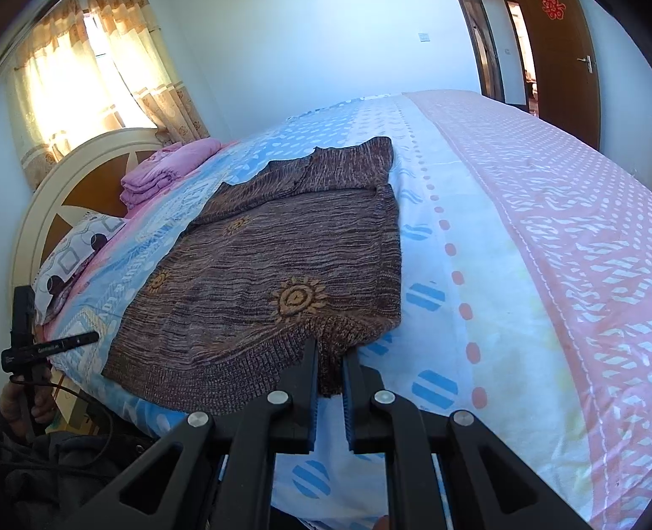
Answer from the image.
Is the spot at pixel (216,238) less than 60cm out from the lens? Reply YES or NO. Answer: YES
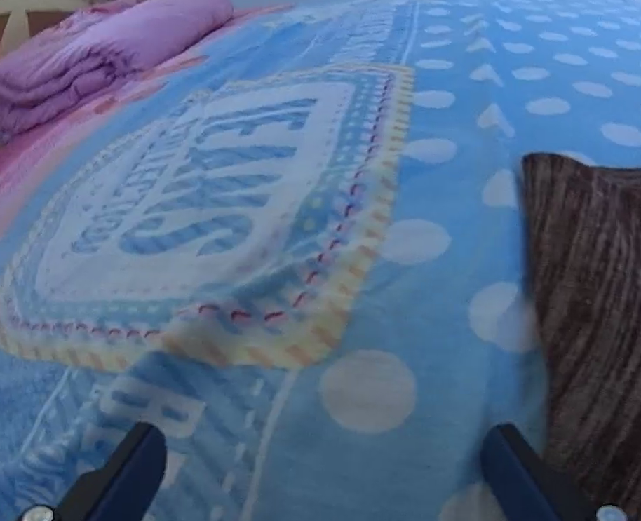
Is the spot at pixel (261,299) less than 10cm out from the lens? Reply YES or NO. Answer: NO
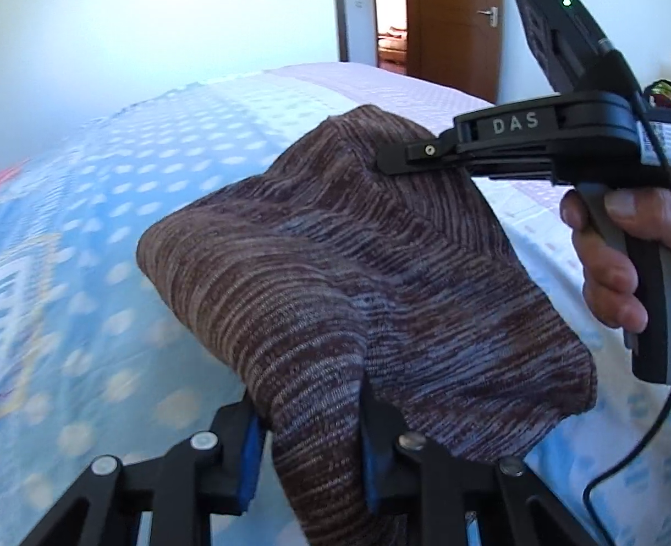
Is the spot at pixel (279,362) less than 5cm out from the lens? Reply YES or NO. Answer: NO
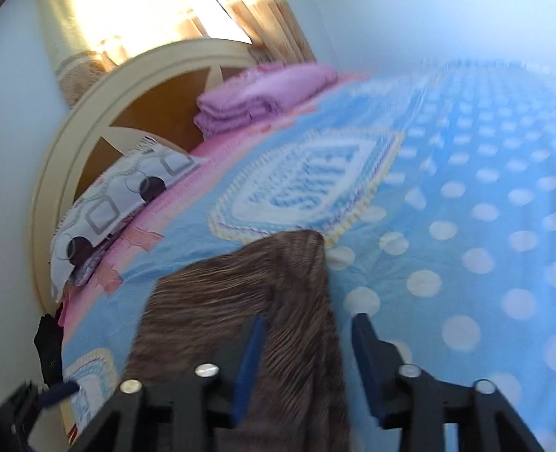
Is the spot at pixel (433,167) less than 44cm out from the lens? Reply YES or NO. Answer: YES
